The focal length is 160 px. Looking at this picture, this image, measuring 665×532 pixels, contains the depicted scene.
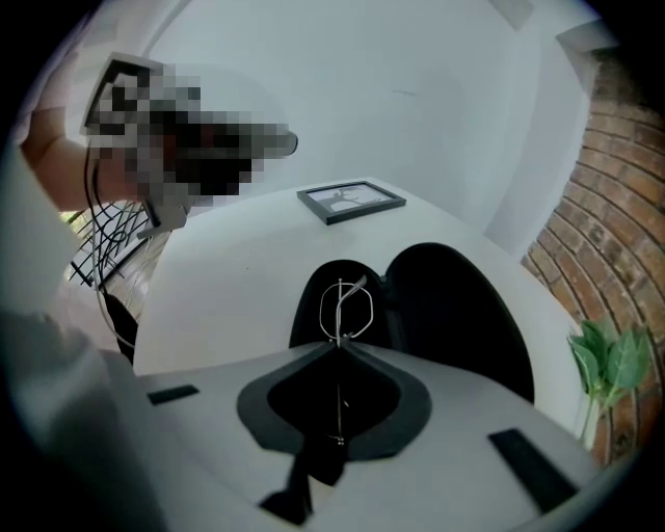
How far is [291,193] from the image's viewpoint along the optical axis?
36.7cm

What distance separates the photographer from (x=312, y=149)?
21.49 inches

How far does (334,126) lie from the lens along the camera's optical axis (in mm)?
477

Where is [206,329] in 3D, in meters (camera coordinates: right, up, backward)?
(-0.131, -0.066, -0.122)

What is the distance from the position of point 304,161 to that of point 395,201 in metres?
0.470

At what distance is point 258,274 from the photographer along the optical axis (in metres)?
0.175

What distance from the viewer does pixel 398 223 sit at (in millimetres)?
268

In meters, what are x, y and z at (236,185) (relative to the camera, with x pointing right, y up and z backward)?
(-0.114, 0.088, -0.146)

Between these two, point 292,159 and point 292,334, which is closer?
point 292,334

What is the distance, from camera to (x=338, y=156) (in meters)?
0.550

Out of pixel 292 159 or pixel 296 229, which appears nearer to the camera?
pixel 296 229

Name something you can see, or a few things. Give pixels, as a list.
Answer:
- case (457, 312)

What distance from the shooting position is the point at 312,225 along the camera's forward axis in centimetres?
25.3

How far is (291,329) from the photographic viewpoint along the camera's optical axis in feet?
0.435

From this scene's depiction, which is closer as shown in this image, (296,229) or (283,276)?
(283,276)

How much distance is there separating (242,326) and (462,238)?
0.363 meters

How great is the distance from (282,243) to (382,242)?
148mm

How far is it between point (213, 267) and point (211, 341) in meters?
0.109
